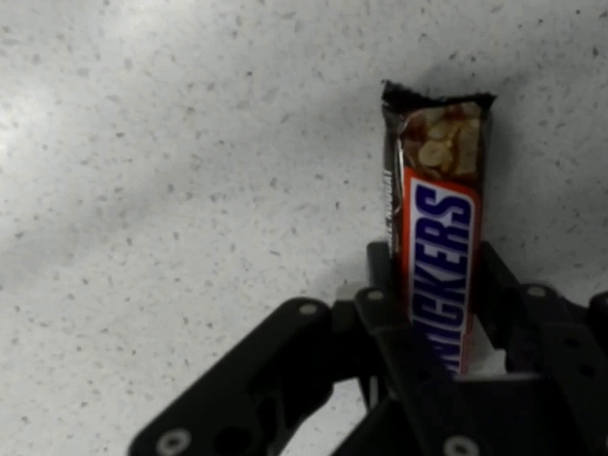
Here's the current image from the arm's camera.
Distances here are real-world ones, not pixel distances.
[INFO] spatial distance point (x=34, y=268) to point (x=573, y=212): 0.195 metres
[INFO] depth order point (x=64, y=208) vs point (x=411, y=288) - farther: Point (x=64, y=208)
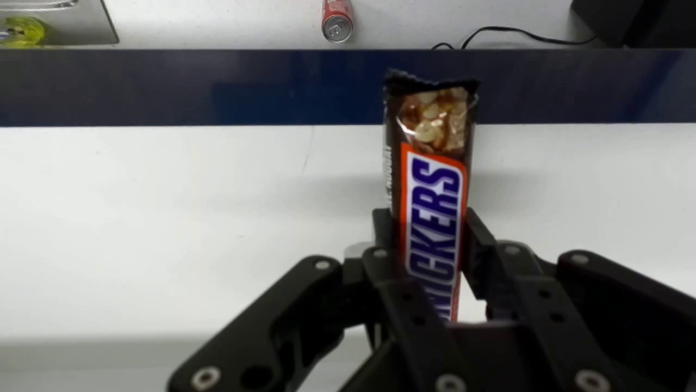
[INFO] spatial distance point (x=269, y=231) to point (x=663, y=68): 0.249 metres
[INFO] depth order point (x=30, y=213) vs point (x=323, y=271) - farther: Point (x=30, y=213)
